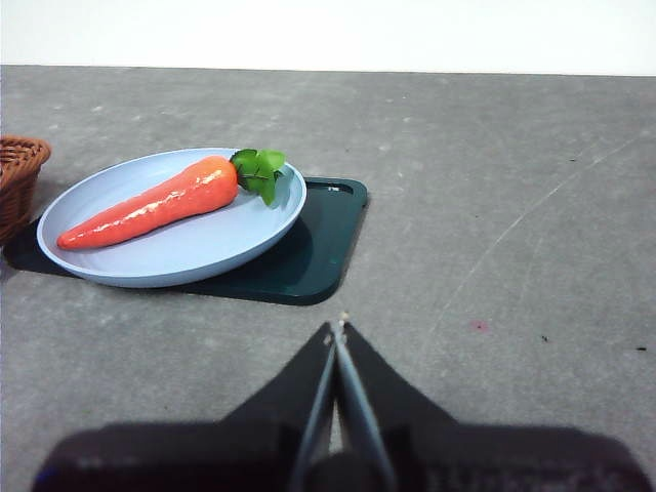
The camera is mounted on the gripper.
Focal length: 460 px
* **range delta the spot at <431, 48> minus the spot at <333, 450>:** 471 mm
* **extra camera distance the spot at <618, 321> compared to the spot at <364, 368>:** 184 mm
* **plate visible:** Y
